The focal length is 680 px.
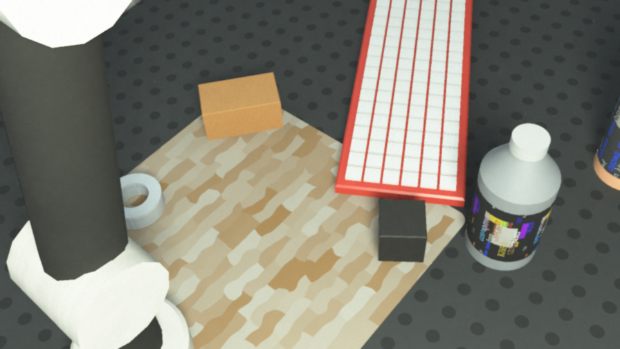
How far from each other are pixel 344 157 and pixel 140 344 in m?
0.292

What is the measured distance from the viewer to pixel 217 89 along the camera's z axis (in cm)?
75.1

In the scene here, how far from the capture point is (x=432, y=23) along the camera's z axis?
84.8cm

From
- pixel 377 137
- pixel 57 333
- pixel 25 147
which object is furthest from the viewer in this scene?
pixel 377 137

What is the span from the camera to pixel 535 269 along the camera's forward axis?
637 mm

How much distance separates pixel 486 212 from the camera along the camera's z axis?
1.941 feet

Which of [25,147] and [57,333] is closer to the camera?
[25,147]

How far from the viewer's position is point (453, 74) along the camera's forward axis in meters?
0.784

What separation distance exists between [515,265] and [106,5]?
451mm

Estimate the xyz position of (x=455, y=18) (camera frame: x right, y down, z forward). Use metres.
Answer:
(0.181, -0.194, 0.848)

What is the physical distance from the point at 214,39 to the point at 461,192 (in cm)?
38.4

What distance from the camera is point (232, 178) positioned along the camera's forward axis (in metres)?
0.723

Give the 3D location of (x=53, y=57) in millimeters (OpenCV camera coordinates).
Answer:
(-126, -57, 335)

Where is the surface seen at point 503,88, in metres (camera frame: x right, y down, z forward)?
(0.224, -0.099, 0.791)

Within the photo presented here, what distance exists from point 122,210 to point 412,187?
0.329m

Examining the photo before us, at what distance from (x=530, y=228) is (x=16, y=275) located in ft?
1.343

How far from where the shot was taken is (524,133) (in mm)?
549

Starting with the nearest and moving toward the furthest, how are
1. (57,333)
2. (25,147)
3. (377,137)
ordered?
(25,147)
(57,333)
(377,137)

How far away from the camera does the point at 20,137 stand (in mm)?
368

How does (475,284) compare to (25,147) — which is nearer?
(25,147)

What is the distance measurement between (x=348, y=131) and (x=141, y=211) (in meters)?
0.233

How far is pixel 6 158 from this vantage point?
0.758 m
